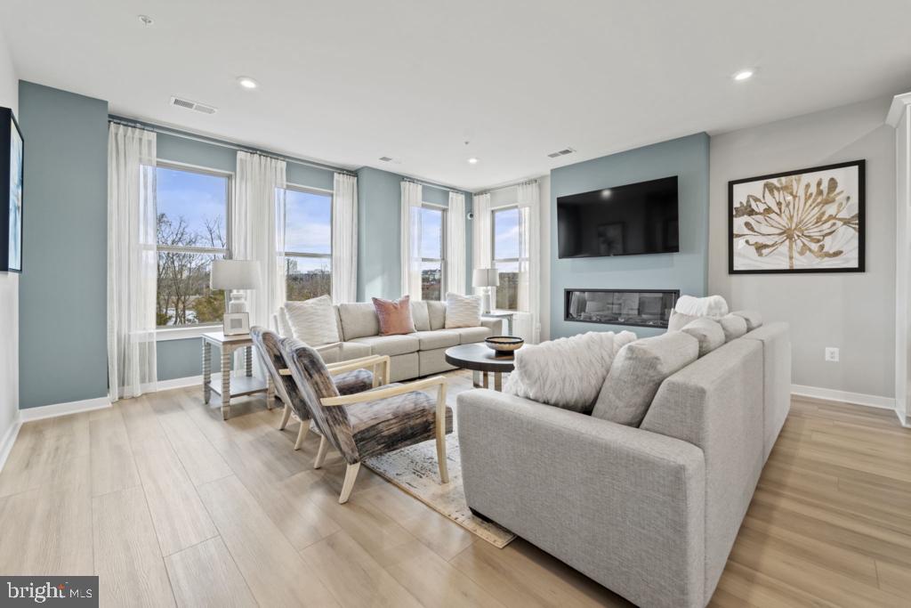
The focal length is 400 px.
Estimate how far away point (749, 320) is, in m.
2.713
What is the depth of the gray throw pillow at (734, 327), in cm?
220.3
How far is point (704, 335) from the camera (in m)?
1.851
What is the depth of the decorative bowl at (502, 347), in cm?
329.9
